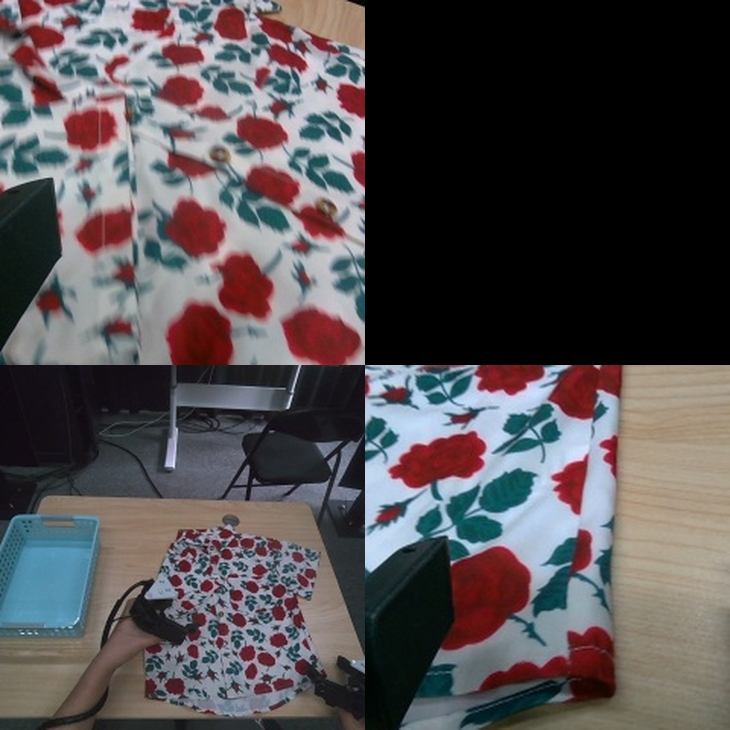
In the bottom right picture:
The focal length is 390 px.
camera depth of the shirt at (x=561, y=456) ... 5.9 in
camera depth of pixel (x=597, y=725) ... 3.7 in
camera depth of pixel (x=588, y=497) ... 5.1 in
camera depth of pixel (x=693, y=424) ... 6.0 in
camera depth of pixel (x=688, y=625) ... 4.1 in
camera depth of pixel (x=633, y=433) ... 6.0 in
